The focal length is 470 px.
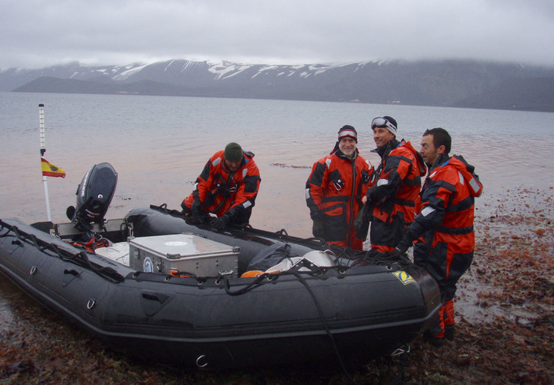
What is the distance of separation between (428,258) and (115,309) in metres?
2.13

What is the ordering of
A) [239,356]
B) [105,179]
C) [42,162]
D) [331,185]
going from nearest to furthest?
1. [239,356]
2. [331,185]
3. [105,179]
4. [42,162]

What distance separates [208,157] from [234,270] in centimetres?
1131

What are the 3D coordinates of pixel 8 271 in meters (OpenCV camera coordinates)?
(-2.45, 0.72, 4.33)

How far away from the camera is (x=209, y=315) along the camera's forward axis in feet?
9.46

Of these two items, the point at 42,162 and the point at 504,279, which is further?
the point at 42,162

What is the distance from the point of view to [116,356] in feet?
10.9

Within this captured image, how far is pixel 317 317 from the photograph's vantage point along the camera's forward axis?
2.79 meters

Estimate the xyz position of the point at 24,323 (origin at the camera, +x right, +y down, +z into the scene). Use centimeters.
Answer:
(-207, 108, 388)

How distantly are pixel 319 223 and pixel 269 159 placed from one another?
10582mm

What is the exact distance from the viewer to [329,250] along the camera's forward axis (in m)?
3.53

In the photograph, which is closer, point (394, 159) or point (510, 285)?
point (394, 159)

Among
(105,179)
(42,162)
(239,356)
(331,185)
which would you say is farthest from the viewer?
(42,162)

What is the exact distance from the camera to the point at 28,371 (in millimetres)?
3137

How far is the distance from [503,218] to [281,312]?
5.85 metres

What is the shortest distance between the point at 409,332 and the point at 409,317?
10 cm

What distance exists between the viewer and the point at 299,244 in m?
3.96

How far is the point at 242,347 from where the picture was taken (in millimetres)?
2855

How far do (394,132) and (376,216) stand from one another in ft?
2.21

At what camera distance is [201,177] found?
482 centimetres

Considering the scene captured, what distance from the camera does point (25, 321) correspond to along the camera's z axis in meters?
3.93

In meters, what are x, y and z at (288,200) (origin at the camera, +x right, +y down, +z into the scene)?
(0.22, 0.15, 8.92)

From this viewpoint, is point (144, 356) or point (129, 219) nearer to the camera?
point (144, 356)
